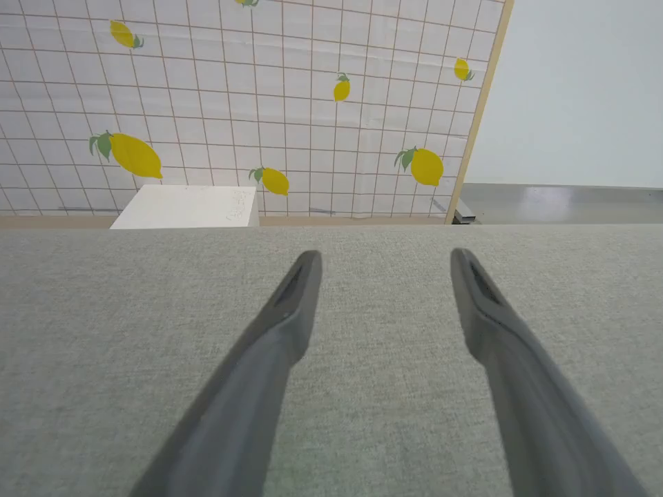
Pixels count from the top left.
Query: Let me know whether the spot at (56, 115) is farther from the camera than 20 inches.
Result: Yes
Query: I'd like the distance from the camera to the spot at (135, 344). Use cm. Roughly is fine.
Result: 16 centimetres
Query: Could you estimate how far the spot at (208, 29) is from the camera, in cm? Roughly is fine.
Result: 57 centimetres
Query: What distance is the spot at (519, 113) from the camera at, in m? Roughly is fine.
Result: 0.87 metres
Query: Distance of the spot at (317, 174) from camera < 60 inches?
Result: Yes
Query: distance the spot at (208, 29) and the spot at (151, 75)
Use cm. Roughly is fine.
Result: 13 centimetres
